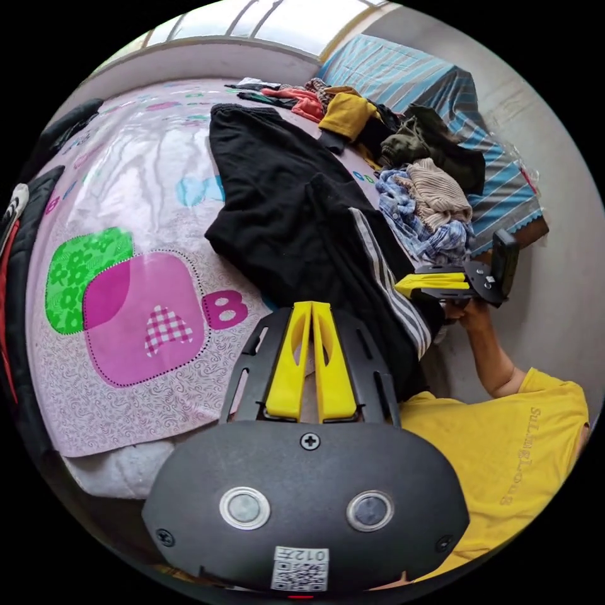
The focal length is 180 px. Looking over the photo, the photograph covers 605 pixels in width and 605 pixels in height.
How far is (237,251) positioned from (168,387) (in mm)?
128

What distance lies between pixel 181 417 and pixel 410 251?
44.8 centimetres

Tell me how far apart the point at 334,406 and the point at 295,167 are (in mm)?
340

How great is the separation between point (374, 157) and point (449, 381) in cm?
173.9

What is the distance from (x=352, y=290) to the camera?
0.638ft

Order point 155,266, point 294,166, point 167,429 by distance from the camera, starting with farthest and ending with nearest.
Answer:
point 294,166 → point 155,266 → point 167,429

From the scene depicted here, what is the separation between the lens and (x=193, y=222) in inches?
6.14

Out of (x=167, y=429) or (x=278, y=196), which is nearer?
(x=167, y=429)

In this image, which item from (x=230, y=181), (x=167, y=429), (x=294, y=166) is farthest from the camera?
(x=294, y=166)

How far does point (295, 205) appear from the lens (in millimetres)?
211

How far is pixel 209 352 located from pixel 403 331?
8.25 inches

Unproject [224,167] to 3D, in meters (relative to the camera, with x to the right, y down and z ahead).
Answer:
(-0.119, -0.202, 0.190)

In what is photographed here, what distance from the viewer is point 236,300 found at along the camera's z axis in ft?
0.504

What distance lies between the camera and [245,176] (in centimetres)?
19.2

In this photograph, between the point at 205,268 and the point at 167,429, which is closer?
the point at 167,429

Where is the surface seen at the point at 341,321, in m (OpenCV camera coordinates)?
(0.021, 0.008, 0.104)

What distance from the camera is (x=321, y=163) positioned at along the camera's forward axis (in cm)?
28.5

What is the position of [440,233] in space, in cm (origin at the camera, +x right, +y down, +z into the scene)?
(33.7, -18.8, 34.6)

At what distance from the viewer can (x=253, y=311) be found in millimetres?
157

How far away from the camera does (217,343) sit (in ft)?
0.441

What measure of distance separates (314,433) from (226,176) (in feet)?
0.931

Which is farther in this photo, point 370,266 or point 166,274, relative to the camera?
point 370,266

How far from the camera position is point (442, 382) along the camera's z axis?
121.6 cm
